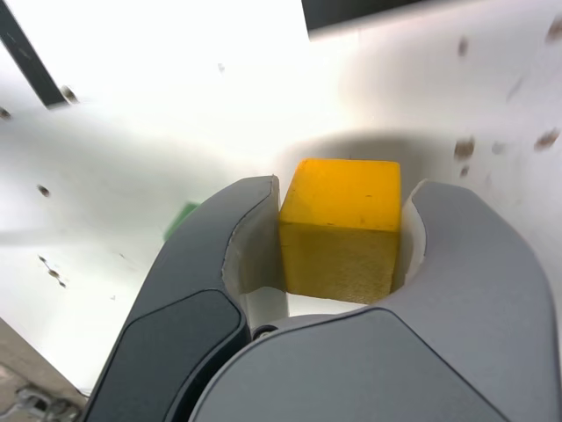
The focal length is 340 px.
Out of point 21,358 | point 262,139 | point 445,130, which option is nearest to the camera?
point 445,130

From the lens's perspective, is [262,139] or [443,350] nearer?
[443,350]

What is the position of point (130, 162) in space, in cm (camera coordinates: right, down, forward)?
(-10.8, -3.6, 25.0)

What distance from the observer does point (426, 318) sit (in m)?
0.06

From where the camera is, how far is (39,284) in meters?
0.38

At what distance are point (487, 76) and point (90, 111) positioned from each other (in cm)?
24.2

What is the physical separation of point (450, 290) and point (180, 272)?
0.192 feet

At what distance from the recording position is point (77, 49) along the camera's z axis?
8.16 inches

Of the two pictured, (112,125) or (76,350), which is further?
(76,350)

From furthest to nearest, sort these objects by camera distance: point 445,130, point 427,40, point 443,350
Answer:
point 445,130
point 427,40
point 443,350

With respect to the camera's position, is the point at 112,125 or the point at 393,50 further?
the point at 112,125

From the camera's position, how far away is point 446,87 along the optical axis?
17.8 centimetres

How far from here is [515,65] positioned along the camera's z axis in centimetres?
16.6

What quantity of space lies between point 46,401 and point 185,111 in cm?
341.8

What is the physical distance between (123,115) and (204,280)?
19.0cm

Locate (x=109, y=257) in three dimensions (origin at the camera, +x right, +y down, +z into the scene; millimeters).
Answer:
(-160, 43, 323)

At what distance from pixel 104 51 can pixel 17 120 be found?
103 millimetres

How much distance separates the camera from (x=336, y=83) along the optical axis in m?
0.19

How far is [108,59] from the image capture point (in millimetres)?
207

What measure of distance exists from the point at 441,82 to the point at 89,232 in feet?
0.98

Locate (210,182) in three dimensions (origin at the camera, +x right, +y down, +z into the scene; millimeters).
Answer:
(-49, -21, 246)

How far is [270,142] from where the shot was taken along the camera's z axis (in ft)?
0.72

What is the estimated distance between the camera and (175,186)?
0.26m
